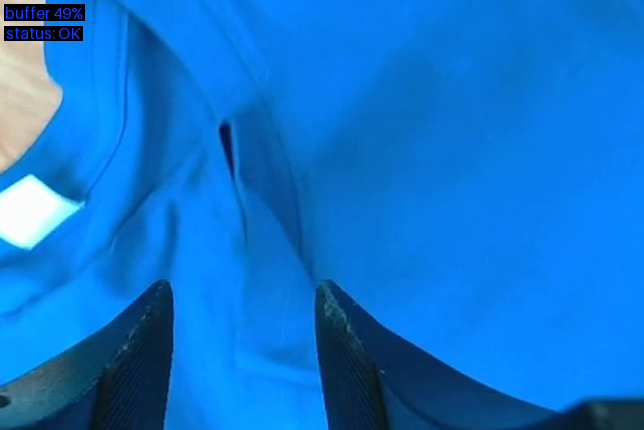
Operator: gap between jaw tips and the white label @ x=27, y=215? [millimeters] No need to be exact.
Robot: 77 millimeters
